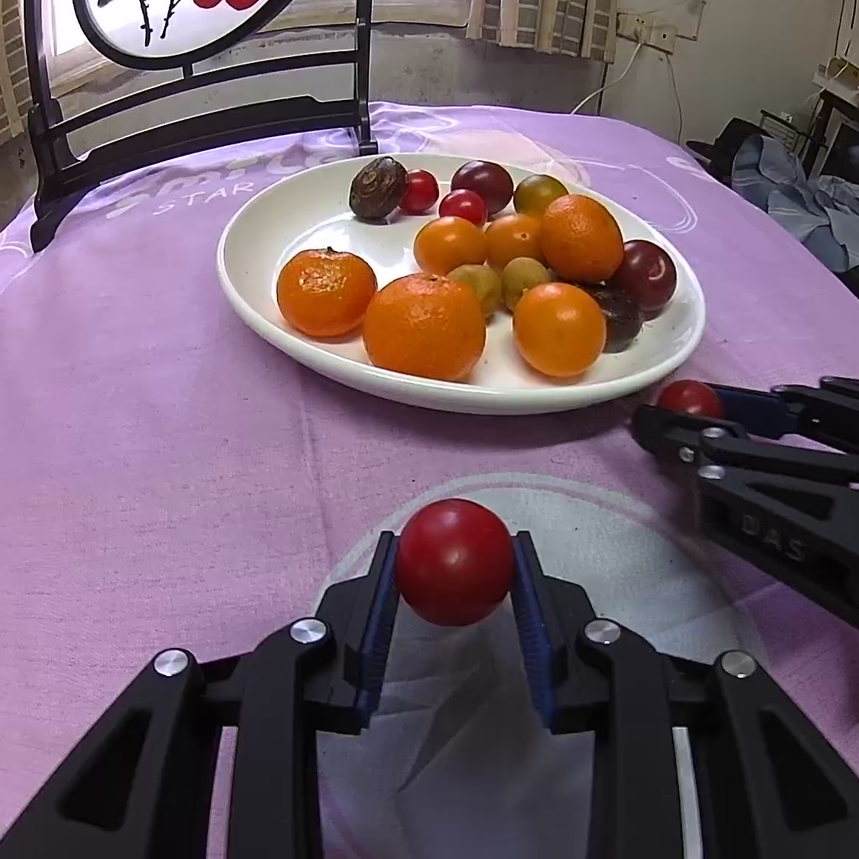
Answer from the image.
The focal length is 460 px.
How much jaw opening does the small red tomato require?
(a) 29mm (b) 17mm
(a) 29mm
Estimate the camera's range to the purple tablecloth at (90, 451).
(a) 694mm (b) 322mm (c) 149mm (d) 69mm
(c) 149mm
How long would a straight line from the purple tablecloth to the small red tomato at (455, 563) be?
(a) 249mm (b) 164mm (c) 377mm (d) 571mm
(b) 164mm
